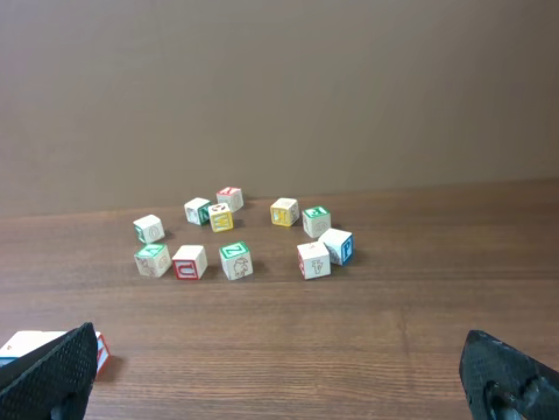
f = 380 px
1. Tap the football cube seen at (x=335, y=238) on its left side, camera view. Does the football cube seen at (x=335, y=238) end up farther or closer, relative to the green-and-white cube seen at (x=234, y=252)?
Farther
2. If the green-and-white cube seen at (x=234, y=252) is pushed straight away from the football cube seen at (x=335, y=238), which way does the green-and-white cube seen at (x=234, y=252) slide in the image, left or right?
Left
